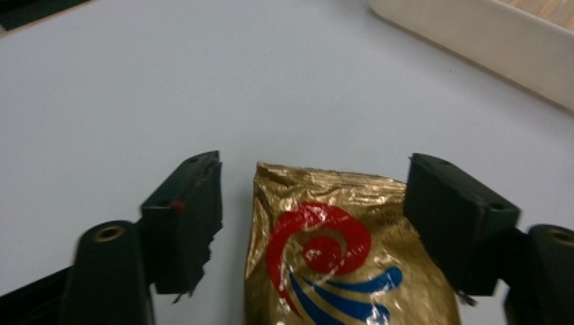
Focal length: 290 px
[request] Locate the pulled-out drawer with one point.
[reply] no pulled-out drawer in this image
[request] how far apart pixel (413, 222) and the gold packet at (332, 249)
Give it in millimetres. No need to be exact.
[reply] 39 mm
